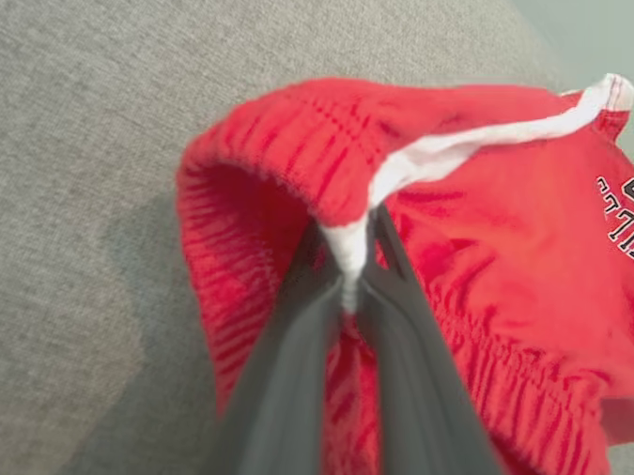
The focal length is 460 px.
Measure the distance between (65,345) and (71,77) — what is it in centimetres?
6.4

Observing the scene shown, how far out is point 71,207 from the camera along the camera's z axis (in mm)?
106

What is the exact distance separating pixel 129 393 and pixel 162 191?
0.157 feet

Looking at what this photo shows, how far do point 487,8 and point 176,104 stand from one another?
23.7 centimetres

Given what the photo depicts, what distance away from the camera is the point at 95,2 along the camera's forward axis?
0.12 meters

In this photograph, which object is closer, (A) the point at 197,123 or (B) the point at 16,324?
(B) the point at 16,324

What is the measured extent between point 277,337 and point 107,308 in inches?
2.21

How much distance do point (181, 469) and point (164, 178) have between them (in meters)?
0.07

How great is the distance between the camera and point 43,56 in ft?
0.35

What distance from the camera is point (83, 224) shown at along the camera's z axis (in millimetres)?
107

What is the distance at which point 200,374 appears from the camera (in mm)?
117

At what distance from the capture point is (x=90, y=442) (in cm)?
10.2

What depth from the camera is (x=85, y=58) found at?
0.11m

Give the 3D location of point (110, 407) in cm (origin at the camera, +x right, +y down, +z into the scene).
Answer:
(-4.5, 3.7, 10.5)

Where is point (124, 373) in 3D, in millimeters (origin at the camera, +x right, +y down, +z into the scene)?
(-43, 30, 108)

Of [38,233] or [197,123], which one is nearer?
[38,233]

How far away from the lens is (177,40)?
0.13 m

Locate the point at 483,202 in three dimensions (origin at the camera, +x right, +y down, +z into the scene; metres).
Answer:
(0.062, -0.013, 0.169)

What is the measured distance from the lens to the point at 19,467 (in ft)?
0.31

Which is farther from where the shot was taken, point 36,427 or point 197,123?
point 197,123
